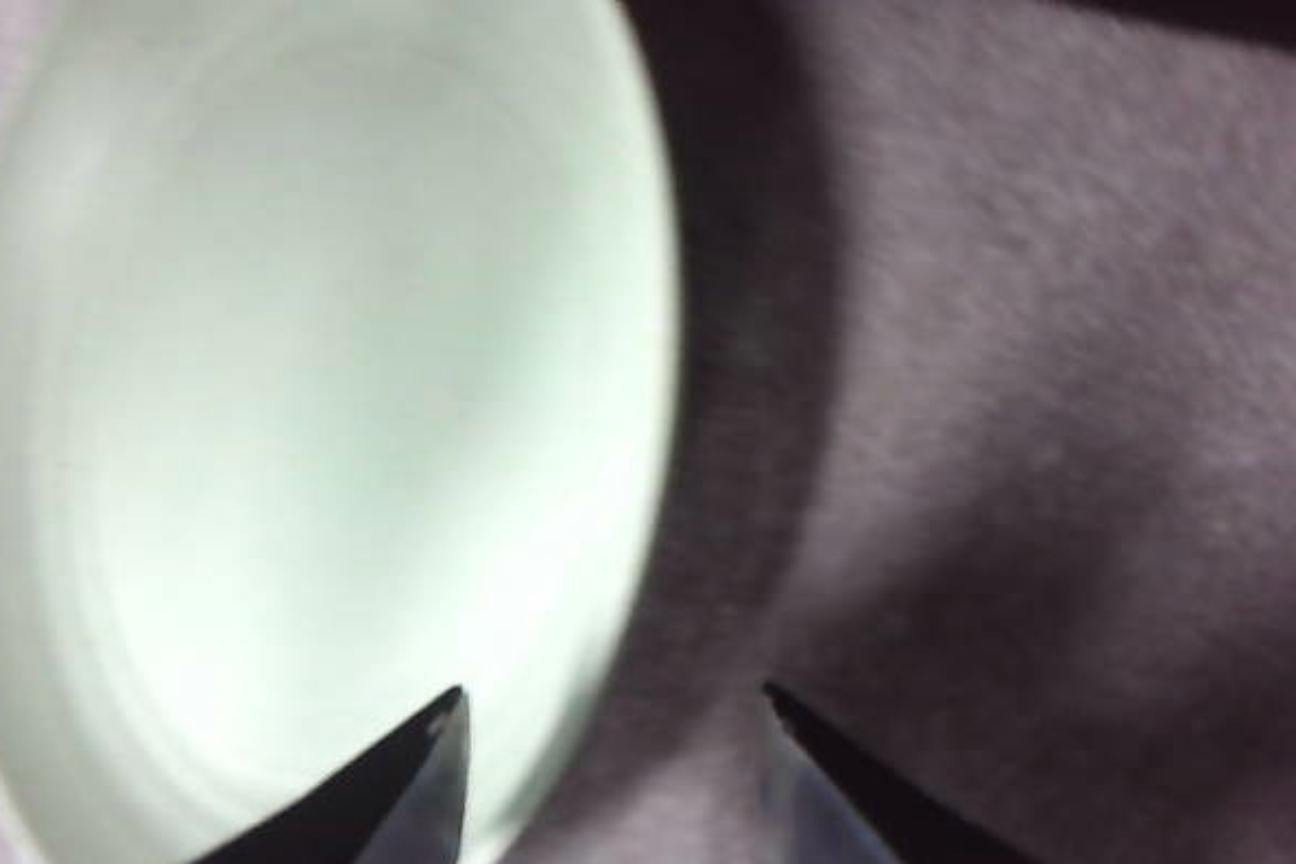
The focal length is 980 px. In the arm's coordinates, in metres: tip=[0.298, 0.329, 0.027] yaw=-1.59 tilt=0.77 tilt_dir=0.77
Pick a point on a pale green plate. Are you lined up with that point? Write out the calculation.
Pale green plate: at (291, 413)
Spot straight below the gripper: (683, 706)
Gap right in the image ≈ -0.091 m
Gap up in the image ≈ 0.056 m
Image right, in the arm's axes = (cos(yaw), sin(yaw)) = (cos(-1.59), sin(-1.59)) = (-0.019, -1.000)
Image up, in the arm's axes = (-sin(yaw), cos(yaw)) = (1.000, -0.019)
Move = gap right · image right + gap up · image up = -0.091 · (-0.019, -1.000) + 0.056 · (1.000, -0.019) = (0.058, 0.090) m
New position = tip + move = (0.298, 0.329) + (0.058, 0.090) = (0.356, 0.419) m
Length of the move = √(0.058² + 0.090²) = 0.107 m
Lined up (within 0.02 m)? 0.107 ≥ 0.02, so no
